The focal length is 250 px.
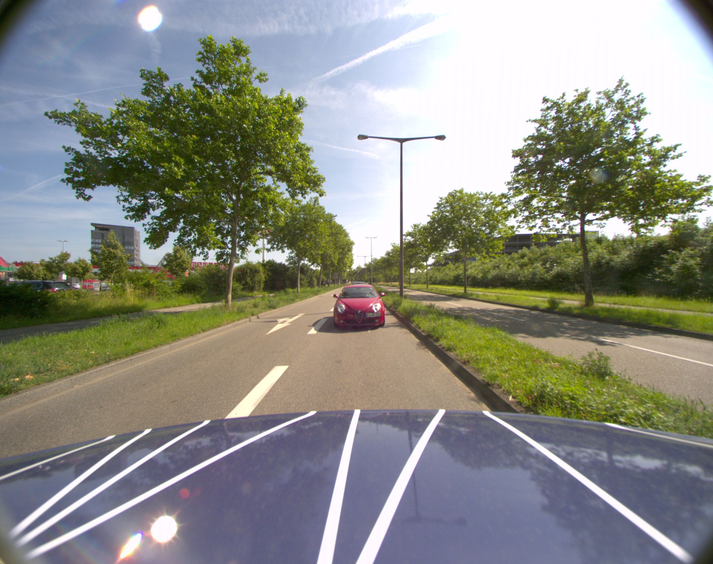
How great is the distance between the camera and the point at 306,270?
6368cm

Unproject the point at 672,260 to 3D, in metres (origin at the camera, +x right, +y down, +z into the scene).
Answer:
(23.85, -1.82, 18.97)

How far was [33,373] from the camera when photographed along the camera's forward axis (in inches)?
170

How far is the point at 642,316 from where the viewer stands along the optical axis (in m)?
10.1

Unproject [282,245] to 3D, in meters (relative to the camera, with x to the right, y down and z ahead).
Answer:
(-8.14, -4.26, 27.15)

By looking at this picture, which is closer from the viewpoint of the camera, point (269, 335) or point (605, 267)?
point (269, 335)

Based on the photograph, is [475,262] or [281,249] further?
[475,262]

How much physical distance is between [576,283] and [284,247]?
2986 cm

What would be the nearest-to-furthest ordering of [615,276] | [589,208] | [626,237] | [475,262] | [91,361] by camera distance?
[91,361] < [589,208] < [615,276] < [626,237] < [475,262]

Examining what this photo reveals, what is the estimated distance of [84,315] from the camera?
11.7 m

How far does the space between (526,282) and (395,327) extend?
103ft

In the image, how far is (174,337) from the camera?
6.86 m

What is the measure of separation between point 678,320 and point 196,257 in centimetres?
2164

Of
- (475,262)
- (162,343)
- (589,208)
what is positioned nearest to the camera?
(162,343)

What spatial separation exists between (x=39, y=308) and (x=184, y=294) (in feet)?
30.8

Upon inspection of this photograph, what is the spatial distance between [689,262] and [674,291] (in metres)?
2.23

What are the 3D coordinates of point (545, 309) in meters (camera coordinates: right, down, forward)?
(9.92, 1.28, 13.21)

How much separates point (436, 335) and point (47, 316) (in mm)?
15947

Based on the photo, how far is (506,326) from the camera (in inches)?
368

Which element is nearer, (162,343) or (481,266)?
(162,343)

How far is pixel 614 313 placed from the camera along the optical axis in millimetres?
11367

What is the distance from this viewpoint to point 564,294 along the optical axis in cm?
2297

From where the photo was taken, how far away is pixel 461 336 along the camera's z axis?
19.8 feet
